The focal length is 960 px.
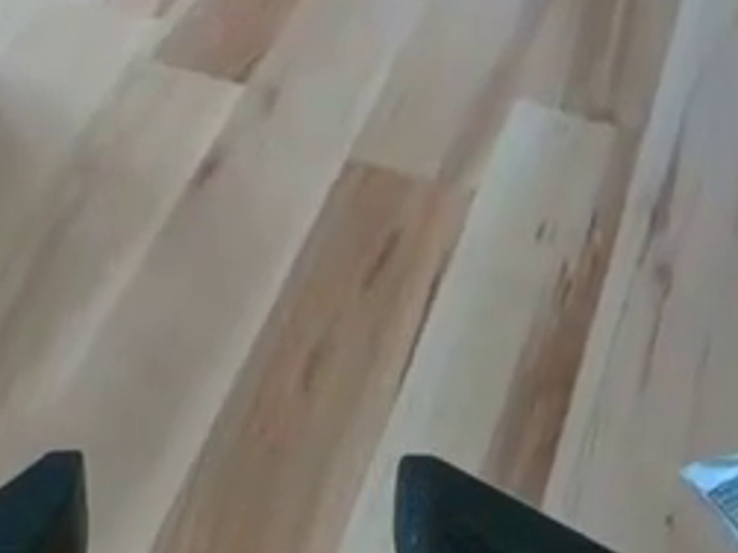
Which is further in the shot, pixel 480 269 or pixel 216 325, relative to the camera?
pixel 480 269

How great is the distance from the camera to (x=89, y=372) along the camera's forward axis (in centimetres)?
26.9

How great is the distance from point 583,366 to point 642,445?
2.8 centimetres

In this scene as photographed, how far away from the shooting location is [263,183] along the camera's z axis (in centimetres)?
32.0

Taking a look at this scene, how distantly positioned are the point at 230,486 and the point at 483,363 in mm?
83

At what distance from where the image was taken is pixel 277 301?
0.957 ft

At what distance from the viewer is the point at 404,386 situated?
27.9 centimetres

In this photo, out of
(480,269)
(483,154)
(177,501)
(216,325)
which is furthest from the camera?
(483,154)

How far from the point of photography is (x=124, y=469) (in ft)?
0.824

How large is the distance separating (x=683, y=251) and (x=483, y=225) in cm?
6.1

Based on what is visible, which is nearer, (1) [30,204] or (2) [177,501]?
(2) [177,501]

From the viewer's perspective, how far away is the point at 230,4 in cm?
37.4

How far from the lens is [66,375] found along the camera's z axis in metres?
0.267

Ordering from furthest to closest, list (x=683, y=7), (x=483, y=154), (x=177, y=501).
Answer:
(x=683, y=7), (x=483, y=154), (x=177, y=501)

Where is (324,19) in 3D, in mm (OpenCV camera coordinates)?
(-18, -97, 373)

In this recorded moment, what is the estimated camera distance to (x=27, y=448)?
0.251 meters

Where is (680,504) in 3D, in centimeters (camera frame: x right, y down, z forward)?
(8.0, 6.0, 26.8)

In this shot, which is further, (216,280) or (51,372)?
(216,280)

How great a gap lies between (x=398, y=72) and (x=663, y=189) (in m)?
0.098

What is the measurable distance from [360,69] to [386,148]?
4.0cm

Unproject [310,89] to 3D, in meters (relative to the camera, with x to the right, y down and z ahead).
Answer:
(-0.022, -0.066, 0.349)

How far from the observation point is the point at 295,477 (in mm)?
257

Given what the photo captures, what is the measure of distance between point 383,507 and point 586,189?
134 mm
